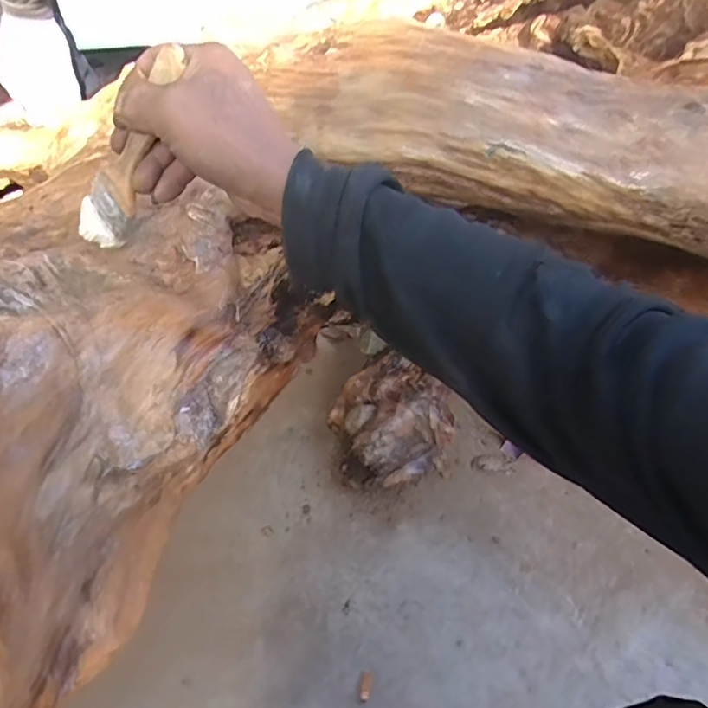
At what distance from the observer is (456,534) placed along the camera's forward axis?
0.83 meters

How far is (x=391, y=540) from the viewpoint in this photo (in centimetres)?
80.6

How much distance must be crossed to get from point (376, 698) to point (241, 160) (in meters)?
0.63

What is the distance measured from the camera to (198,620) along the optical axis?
2.358ft

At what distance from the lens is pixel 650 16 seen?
67.8cm

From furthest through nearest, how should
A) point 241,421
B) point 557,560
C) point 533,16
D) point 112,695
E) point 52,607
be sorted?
point 557,560
point 533,16
point 112,695
point 241,421
point 52,607

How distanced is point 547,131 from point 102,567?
1.689 ft

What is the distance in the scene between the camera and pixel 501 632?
68.2 centimetres

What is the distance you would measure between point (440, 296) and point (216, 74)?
182 millimetres

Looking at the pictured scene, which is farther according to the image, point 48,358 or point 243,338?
point 243,338

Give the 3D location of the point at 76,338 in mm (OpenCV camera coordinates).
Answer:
(-188, -10, 361)

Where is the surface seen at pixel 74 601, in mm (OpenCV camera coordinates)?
(-189, 168, 361)

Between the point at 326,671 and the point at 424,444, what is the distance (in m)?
0.36

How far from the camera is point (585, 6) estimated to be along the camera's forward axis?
0.68 meters

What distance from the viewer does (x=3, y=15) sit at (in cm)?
87.8

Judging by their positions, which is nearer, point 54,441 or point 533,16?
point 54,441

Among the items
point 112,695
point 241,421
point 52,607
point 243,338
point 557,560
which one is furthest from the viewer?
point 557,560

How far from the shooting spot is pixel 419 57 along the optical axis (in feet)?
1.53

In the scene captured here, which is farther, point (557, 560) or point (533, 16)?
point (557, 560)

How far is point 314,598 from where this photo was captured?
0.73m

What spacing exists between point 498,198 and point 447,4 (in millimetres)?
290

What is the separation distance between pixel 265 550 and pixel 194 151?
627 millimetres

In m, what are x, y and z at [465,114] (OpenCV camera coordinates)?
(0.098, -0.210, 0.468)
